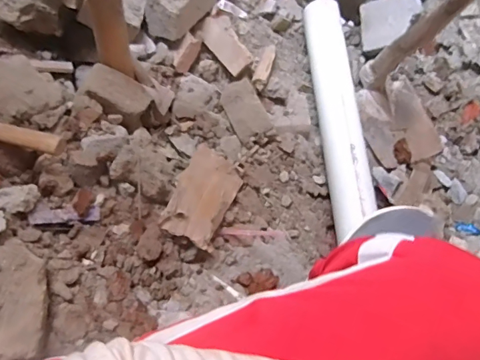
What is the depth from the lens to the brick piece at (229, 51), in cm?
104.3
